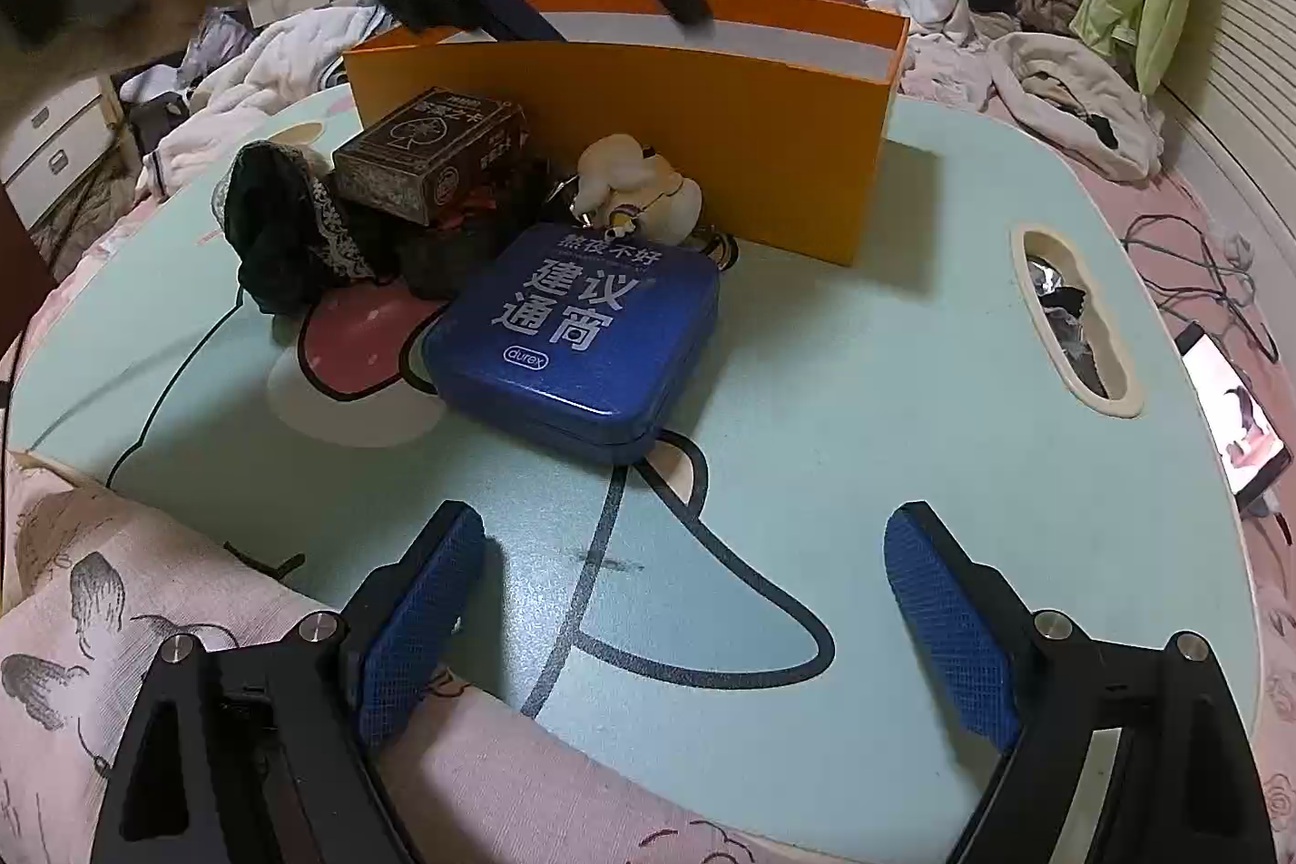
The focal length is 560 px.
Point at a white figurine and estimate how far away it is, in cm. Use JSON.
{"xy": [634, 188], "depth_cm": 15.7}
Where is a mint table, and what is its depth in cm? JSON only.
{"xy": [911, 342], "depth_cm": 16.0}
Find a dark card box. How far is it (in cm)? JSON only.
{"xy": [430, 152], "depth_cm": 14.8}
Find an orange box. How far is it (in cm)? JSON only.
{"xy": [684, 115], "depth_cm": 16.1}
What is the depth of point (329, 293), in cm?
17.8
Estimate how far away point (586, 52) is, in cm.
15.6
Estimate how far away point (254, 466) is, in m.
0.127
